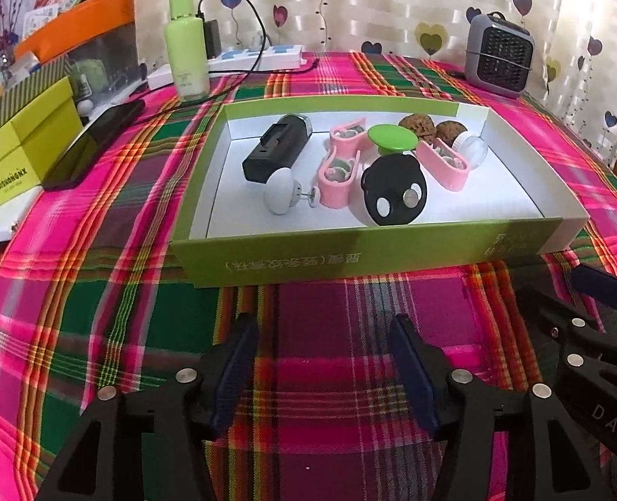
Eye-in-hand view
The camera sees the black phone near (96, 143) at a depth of 0.239 meters.
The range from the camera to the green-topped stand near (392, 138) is 0.166 meters.
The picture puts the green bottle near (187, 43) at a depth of 0.245 meters.
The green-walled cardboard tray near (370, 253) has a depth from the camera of 0.122 meters.
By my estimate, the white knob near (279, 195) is 0.154 meters from the camera.
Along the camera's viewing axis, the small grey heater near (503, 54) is 0.280 meters out.
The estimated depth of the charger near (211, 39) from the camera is 0.332 meters.
